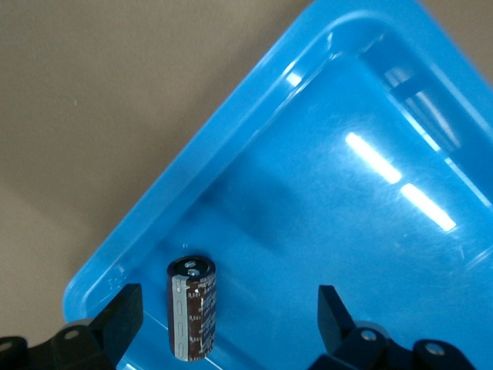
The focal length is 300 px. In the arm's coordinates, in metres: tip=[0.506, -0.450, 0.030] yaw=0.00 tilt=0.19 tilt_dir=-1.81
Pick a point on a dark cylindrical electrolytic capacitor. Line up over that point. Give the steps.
Dark cylindrical electrolytic capacitor: at (192, 307)
Where the gripper would land: (236, 266)
Offset right in the picture ≈ -0.024 m
Offset up in the picture ≈ -0.013 m
Picture right, in the arm's axes = (cos(yaw), sin(yaw)) = (cos(0.00), sin(0.00)) = (1.000, 0.000)
Picture up, in the arm's axes = (-sin(yaw), cos(yaw)) = (0.000, 1.000)
Move = offset right * picture right + offset up * picture up = -0.024 * (1.000, 0.000) + (-0.013) * (0.000, 1.000) = (-0.024, -0.013) m
New position = tip + move = (0.506, -0.450) + (-0.024, -0.013) = (0.482, -0.463) m
Length of the move = sqrt((-0.024)^2 + (-0.013)^2) = 0.027 m
Lined up already (within 0.02 m)? 0.027 >= 0.02, so no
